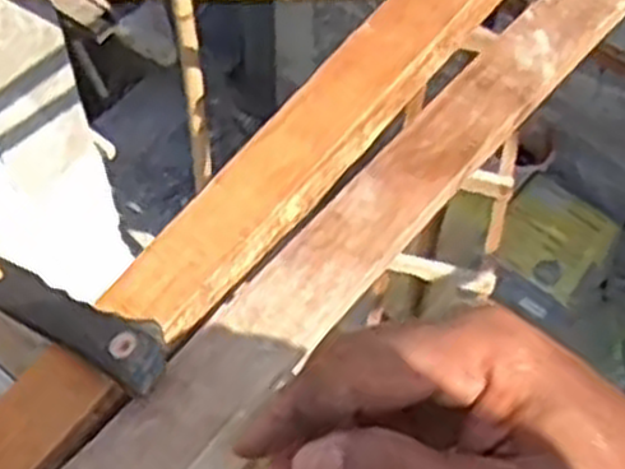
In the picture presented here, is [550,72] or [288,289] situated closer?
[288,289]

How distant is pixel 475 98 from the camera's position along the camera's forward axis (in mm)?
787

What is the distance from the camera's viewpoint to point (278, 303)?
26.51 inches

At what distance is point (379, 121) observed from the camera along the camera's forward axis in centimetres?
73.7

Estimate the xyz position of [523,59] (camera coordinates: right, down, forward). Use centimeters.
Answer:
(16.4, -13.7, 80.2)

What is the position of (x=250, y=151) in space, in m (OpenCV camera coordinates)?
(-0.043, -0.058, 0.702)

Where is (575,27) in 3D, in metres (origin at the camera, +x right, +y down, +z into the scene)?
(0.209, -0.166, 0.824)

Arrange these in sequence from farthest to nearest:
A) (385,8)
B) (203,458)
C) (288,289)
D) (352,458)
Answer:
(385,8)
(288,289)
(203,458)
(352,458)

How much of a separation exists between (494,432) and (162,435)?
35.4 cm

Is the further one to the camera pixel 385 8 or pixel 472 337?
pixel 385 8

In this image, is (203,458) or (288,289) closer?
(203,458)

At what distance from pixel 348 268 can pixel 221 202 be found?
3.86 inches

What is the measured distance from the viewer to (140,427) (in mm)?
619

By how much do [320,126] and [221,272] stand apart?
131mm

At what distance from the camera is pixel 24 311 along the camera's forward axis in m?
0.648

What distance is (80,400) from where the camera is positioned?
63.0 cm

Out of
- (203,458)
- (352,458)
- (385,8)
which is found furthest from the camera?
(385,8)

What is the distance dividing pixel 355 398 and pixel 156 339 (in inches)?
12.96

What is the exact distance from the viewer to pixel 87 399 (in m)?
0.631

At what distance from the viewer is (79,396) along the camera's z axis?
63.1 centimetres

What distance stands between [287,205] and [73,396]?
19.5 cm

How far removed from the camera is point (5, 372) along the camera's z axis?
0.687 m

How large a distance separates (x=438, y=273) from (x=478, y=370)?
2.639 metres
